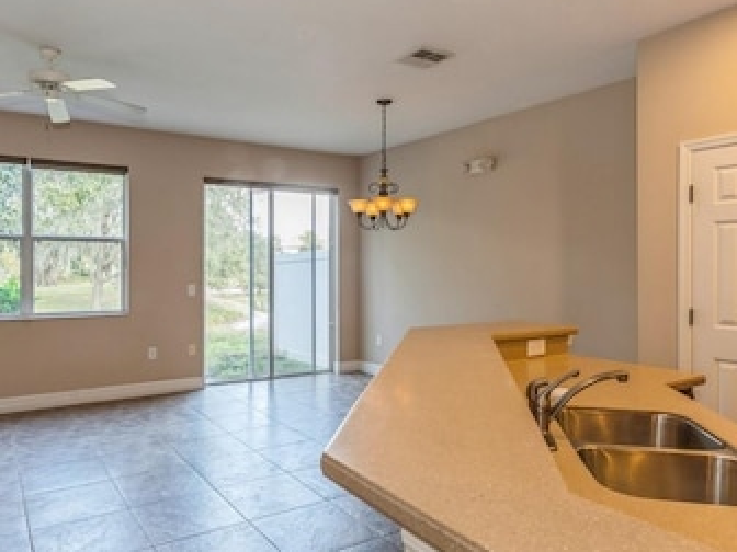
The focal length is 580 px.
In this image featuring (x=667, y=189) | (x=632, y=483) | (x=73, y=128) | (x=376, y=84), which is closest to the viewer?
(x=632, y=483)

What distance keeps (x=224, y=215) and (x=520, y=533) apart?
581cm

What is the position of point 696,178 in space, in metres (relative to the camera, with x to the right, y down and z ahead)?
(1.76, -0.54, 3.31)

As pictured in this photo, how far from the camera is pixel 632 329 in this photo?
444 cm

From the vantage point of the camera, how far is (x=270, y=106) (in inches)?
191

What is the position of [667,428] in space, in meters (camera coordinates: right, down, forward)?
(0.97, 0.50, 2.01)

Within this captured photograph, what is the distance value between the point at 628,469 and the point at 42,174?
5220 millimetres

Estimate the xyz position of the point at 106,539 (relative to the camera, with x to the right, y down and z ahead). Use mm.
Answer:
(-1288, 1286, 2741)

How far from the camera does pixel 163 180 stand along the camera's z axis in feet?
18.6

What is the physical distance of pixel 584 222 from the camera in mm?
4752

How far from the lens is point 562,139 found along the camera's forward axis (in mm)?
4881

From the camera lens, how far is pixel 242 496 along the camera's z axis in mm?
3307

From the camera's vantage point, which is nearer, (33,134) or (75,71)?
(75,71)

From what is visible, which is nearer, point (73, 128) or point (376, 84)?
point (376, 84)

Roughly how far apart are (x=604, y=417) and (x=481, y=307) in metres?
3.62

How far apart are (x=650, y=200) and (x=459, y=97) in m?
1.85

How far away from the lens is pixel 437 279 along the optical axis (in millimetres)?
6199

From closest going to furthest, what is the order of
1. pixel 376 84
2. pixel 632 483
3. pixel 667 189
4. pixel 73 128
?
pixel 632 483, pixel 667 189, pixel 376 84, pixel 73 128

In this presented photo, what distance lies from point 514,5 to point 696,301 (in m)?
1.87

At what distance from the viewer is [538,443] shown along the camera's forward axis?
120 cm

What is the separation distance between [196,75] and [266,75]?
0.50 meters

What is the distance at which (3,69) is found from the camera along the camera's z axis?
12.3ft

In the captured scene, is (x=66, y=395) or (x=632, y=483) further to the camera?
(x=66, y=395)
